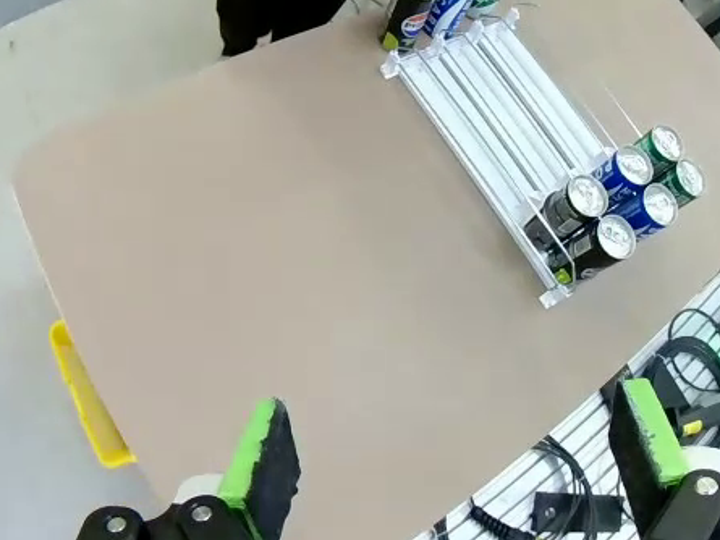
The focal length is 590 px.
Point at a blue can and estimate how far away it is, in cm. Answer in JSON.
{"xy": [625, 175], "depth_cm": 63.5}
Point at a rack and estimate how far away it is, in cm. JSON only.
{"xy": [516, 135], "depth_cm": 77.9}
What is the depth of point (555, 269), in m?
0.707
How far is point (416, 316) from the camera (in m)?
0.653
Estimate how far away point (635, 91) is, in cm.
89.8
